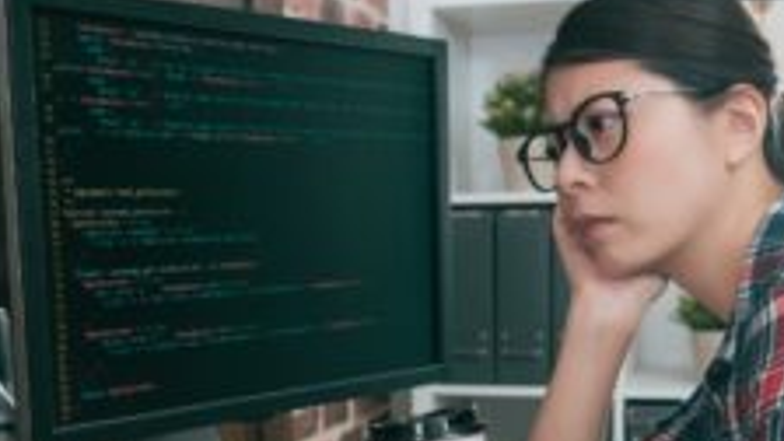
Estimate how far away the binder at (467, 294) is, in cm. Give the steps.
Edge pixels: (471, 207), (471, 382)
Actual span ≈ 32.8 cm
Span in pixels = 382 − 207 = 175 px
Focal length ≈ 1310 px
Distance = focal length × actual span ÷ span in pixels = 1310 × 32.8 ÷ 175 = 245.5 cm
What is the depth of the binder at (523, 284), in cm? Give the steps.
Edge pixels: (523, 207), (523, 383)
Actual span ≈ 32.5 cm
Span in pixels = 383 − 207 = 176 px
Distance = focal length × actual span ÷ span in pixels = 1310 × 32.5 ÷ 176 = 241.9 cm
